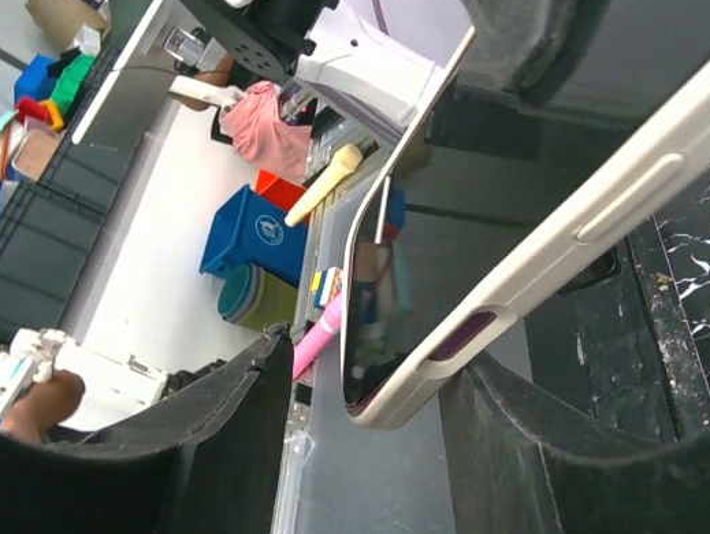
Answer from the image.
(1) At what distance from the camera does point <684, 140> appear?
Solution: 2.5 in
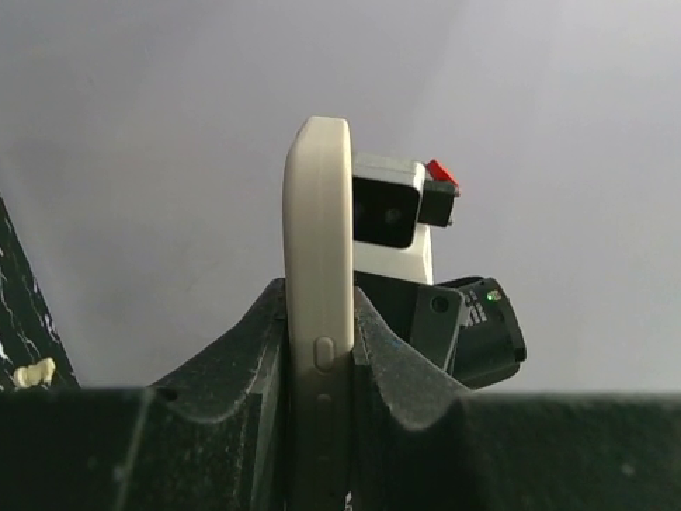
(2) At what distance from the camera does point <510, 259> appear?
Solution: 29.2 in
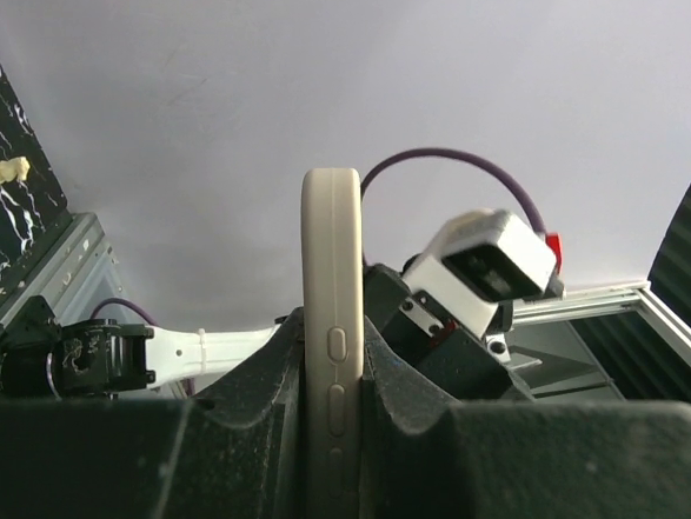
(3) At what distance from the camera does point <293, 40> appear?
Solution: 22.3 in
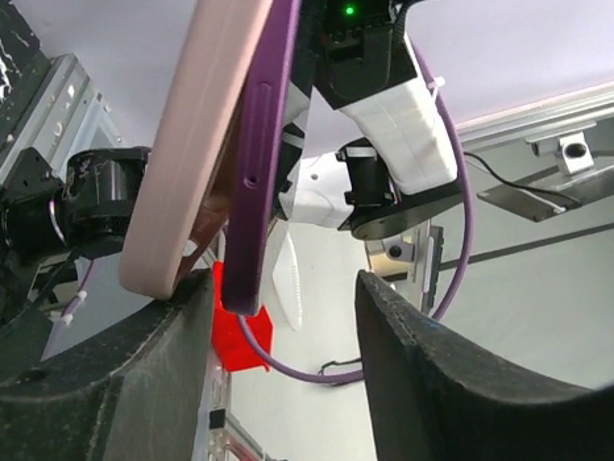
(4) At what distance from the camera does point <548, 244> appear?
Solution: 118.2 in
